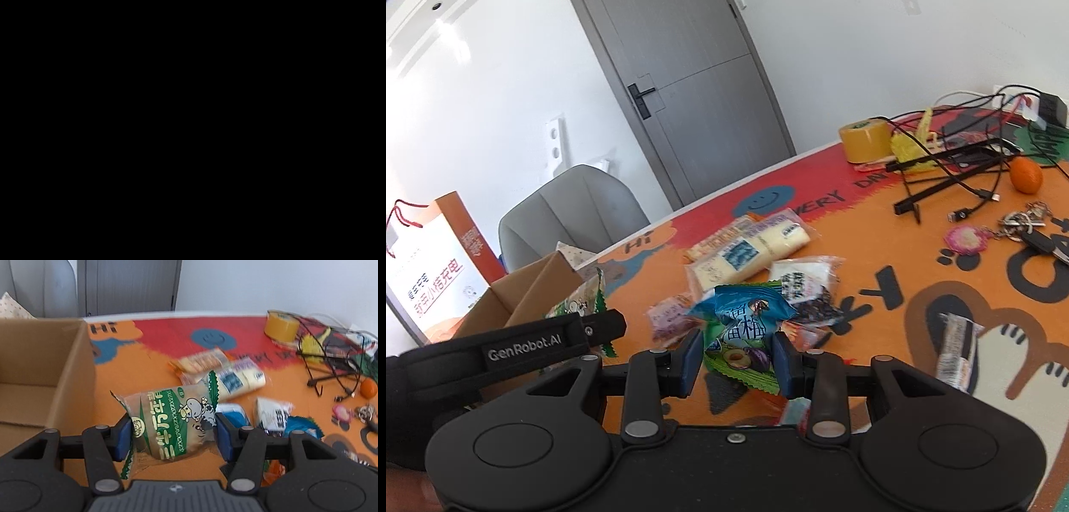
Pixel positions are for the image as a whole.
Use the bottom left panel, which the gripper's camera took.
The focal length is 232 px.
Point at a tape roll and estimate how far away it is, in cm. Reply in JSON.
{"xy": [282, 327], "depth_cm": 47.2}
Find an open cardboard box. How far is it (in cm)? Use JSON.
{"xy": [7, 372], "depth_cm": 24.5}
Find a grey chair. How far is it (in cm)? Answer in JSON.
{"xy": [22, 279], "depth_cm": 67.3}
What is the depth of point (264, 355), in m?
0.425
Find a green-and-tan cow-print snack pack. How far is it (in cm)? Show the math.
Position in the image: (171, 418)
Edges: (166, 389), (183, 455)
Span in pixels = √((183 − 166)² + (455 − 389)²) = 68 px
True span ≈ 4.1 cm
Depth = focal length × true span ÷ span in pixels = 232 × 4.1 ÷ 68 = 14.0 cm
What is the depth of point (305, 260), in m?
0.767
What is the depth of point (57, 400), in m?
0.136
